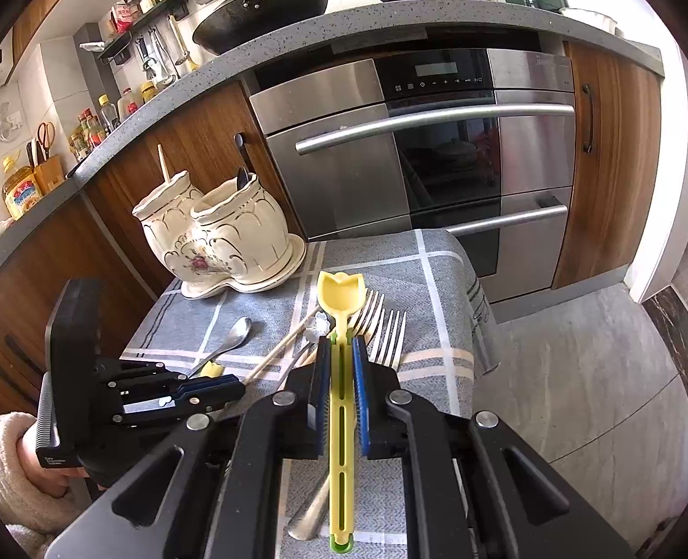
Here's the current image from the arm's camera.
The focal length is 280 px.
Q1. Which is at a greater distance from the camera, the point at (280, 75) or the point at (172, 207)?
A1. point at (280, 75)

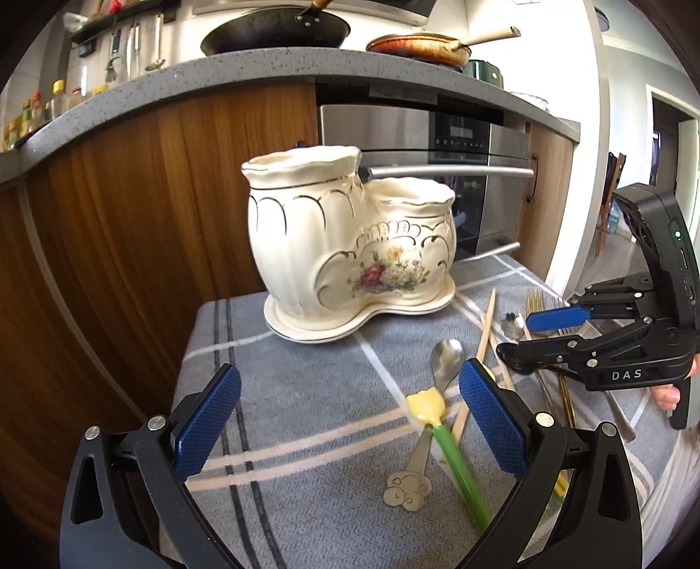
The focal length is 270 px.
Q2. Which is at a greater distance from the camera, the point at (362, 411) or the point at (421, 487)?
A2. point at (362, 411)

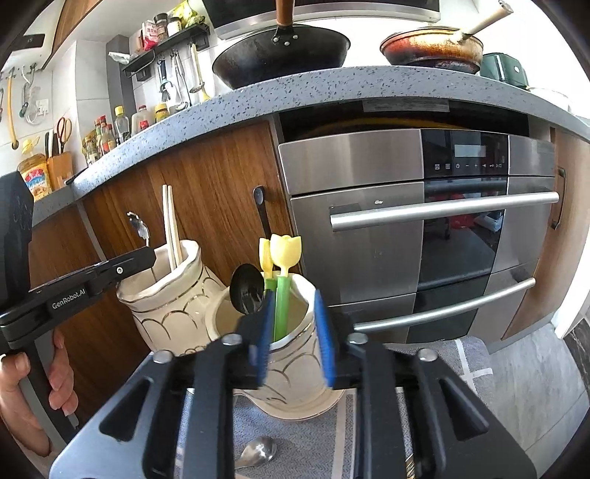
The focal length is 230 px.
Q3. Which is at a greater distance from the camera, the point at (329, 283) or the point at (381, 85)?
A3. point at (329, 283)

